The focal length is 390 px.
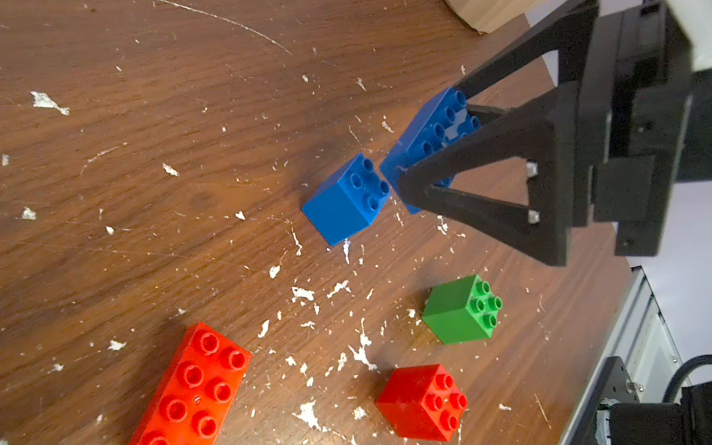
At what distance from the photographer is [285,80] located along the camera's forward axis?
283mm

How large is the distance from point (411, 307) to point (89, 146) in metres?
0.233

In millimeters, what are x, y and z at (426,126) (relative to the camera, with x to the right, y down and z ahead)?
(34, -45, 223)

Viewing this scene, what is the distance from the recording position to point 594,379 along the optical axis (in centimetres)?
47.5

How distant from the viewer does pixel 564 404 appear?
1.362 feet

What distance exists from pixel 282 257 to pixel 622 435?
1.253 ft

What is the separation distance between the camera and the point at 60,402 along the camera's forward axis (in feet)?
0.450

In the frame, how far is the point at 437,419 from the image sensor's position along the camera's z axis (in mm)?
233

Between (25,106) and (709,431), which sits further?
(709,431)

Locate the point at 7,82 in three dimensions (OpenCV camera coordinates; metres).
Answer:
(-0.159, -0.061, 0.164)

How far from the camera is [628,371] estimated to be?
0.539 metres

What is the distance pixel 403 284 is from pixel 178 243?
172 millimetres

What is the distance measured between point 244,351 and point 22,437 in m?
0.097

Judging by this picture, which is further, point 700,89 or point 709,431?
point 709,431

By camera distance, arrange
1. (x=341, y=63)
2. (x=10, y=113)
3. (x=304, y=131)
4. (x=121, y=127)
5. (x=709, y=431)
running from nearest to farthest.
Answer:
(x=10, y=113) < (x=121, y=127) < (x=304, y=131) < (x=341, y=63) < (x=709, y=431)

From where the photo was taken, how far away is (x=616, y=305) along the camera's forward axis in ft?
1.874

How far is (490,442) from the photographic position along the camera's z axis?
32.1cm

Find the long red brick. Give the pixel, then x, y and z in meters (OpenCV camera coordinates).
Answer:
(190, 405), at (-0.074, 0.077, 0.156)
